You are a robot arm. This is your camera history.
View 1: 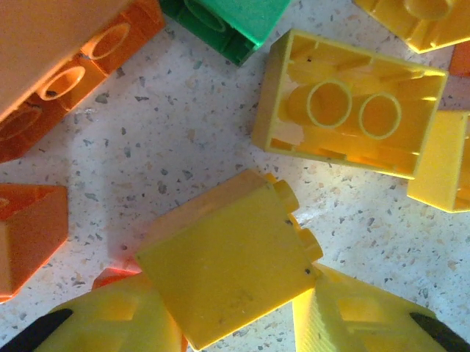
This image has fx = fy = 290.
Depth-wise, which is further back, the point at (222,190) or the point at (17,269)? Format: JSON {"result": "point at (222,190)"}
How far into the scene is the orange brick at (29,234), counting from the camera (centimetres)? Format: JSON {"result_cm": 7.3}
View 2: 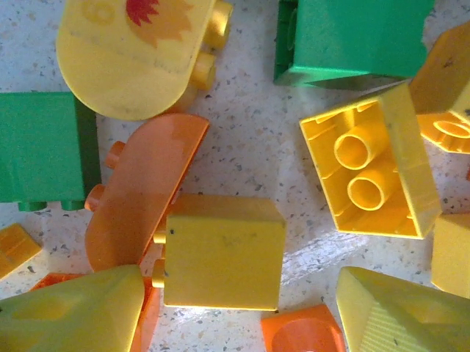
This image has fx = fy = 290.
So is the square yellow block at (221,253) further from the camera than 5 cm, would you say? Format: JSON {"result": true}
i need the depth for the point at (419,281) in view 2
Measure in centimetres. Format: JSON {"result_cm": 13.3}
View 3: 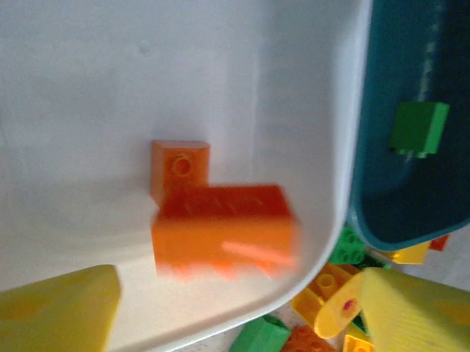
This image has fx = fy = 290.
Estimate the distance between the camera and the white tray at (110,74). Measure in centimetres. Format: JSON {"result_cm": 13.6}
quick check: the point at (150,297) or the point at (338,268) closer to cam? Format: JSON {"result": "point at (150,297)"}
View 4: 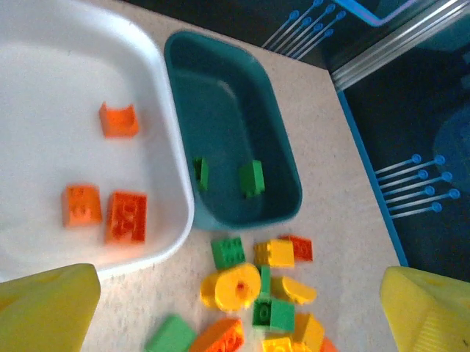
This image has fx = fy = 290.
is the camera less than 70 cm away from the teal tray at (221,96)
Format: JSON {"result": true}
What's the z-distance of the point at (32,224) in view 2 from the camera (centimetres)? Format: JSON {"result_cm": 11.8}
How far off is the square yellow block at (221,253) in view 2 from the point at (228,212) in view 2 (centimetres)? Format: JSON {"result_cm": 1.3}
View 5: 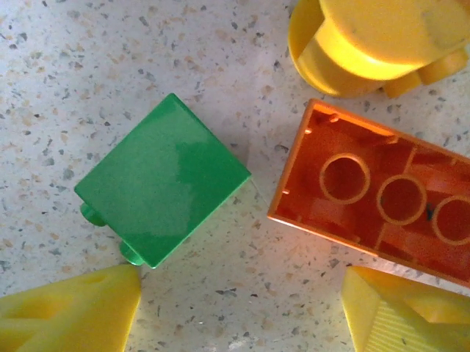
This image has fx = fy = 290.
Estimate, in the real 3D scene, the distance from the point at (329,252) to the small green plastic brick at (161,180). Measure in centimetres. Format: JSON {"result_cm": 6.0}
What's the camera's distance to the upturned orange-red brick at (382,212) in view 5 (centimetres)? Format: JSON {"result_cm": 7.3}
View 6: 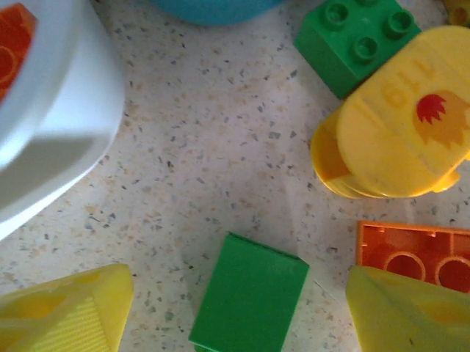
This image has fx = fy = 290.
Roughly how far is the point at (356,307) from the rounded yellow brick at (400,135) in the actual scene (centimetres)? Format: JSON {"result_cm": 5.5}
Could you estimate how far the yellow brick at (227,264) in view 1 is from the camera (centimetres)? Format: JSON {"result_cm": 7.4}
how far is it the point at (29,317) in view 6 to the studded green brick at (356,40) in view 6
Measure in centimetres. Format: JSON {"result_cm": 12.7}
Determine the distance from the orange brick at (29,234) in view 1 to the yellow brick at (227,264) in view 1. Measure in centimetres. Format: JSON {"result_cm": 5.2}
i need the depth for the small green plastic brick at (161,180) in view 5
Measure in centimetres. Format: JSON {"result_cm": 7.9}
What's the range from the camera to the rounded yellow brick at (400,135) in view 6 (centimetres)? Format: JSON {"result_cm": 8.7}
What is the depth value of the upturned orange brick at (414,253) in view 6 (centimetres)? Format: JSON {"result_cm": 10.1}
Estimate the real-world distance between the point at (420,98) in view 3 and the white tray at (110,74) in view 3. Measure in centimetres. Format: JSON {"result_cm": 24.4}
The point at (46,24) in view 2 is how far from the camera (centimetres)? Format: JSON {"result_cm": 10.6}
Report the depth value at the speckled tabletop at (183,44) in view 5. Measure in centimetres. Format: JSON {"result_cm": 9.1}
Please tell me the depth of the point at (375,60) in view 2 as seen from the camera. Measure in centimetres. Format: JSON {"result_cm": 8.4}
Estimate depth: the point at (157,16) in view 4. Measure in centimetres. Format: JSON {"result_cm": 40.3}
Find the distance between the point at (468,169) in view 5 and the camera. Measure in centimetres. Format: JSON {"result_cm": 7.9}
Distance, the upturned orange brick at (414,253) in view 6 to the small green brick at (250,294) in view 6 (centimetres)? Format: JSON {"result_cm": 6.1}
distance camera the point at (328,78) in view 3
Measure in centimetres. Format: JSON {"result_cm": 13.4}
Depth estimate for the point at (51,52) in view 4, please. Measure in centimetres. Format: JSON {"result_cm": 28.2}
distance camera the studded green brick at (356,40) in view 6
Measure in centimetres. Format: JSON {"result_cm": 10.0}
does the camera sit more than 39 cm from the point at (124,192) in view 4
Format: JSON {"result": false}
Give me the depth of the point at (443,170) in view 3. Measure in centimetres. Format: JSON {"result_cm": 23.9}
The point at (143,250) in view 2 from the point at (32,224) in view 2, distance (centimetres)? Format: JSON {"result_cm": 6.3}
